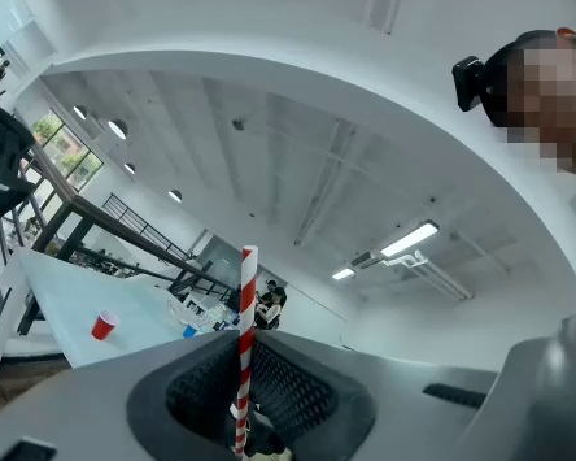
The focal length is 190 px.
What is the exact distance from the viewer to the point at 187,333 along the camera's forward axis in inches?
35.99

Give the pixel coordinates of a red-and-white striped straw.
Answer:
(245, 334)

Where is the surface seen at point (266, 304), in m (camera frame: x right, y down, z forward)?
(-0.333, 1.257, 3.184)

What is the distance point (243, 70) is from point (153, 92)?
417.8cm

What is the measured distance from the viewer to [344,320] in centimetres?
619.8

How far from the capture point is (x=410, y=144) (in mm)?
1002

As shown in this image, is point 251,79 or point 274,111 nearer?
point 251,79

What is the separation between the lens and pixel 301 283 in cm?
639.4

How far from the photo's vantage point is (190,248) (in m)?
5.775

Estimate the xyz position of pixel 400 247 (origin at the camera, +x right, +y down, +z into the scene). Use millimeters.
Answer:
(1797, 260, 3033)

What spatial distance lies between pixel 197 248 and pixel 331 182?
4.631 metres

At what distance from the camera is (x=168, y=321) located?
92.6 cm

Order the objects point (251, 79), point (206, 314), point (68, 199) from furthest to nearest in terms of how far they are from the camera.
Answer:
point (206, 314) → point (251, 79) → point (68, 199)

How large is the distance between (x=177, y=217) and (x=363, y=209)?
5728 mm

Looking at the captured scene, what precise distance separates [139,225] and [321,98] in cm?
692.1

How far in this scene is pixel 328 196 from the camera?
4.093m

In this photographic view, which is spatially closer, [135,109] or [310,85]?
[310,85]

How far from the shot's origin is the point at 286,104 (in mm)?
2806
